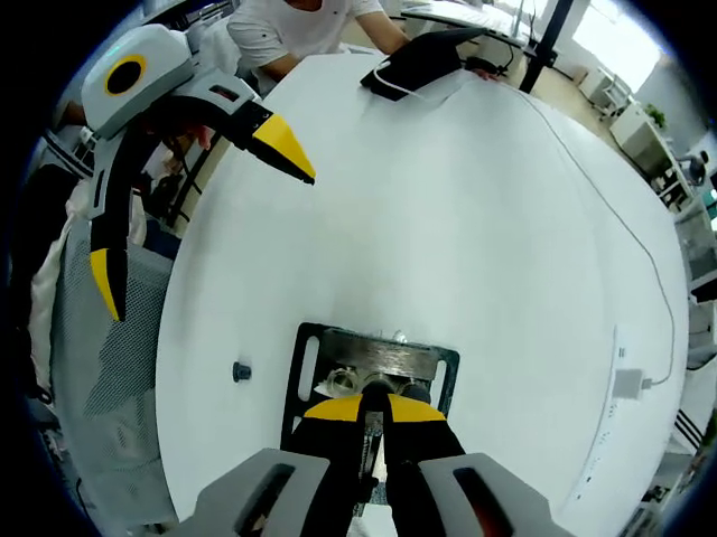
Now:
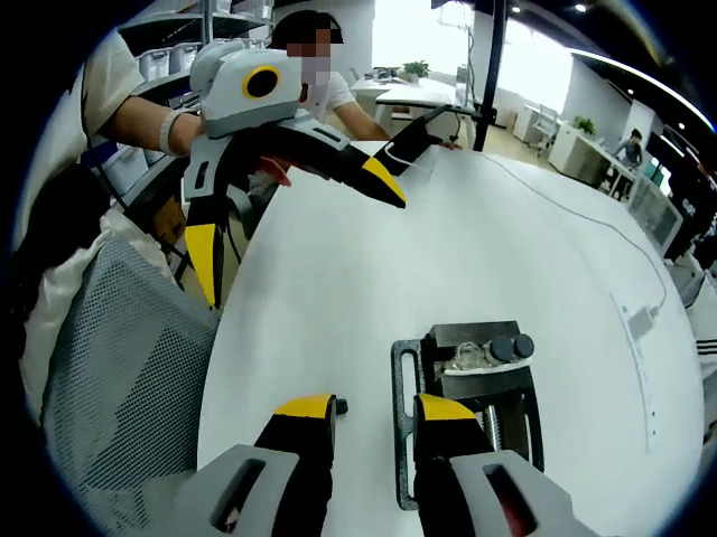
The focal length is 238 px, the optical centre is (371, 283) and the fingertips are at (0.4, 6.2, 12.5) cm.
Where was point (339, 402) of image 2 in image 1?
[242, 369]
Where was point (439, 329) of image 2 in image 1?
[330, 338]
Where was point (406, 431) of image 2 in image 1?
[293, 411]
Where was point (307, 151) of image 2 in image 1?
[206, 115]
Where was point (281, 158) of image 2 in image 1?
[189, 123]
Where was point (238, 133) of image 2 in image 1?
[130, 123]
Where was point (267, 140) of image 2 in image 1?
[169, 110]
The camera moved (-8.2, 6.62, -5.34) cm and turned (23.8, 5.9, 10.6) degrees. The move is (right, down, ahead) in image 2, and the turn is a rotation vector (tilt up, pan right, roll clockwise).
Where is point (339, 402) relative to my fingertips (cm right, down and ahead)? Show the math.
In image 1: (242, 369)
Lens distortion: too large to triangulate
Depth by eye ≈ 17.1 cm
Right of the camera ≈ -2.5 cm
Down from the camera ≈ 9.5 cm
Offset = (right, down, depth) - fingertips = (-2.5, 9.5, 17.1) - (0.4, 6.2, 12.5) = (-2.9, 3.3, 4.6) cm
Between the fingers? no
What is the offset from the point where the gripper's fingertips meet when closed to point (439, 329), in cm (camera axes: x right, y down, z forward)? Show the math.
In image 1: (330, 338)
Lens distortion: small
Corrected for the turn = (330, 338) rotated by (-23.8, -5.9, -10.6) degrees = (316, 476)
Shift in y = 476 - 329 = 147 px
Pixels from centre = 476 - 283 = 193 px
Depth = (focal length × move down - pixels from centre × move ahead) / shift = (238 × 6.62 - 193 × (-5.34)) / 147 = (1575.56 - (-1030.62)) / 147 = 2606.18 / 147 = 17.7 cm
Right of the camera ≈ 5.4 cm
Down from the camera ≈ 3.6 cm
Offset = (right, down, depth) - fingertips = (5.4, 3.6, 17.7) - (0.4, 6.2, 12.5) = (5.0, -2.6, 5.2) cm
Between the fingers? no
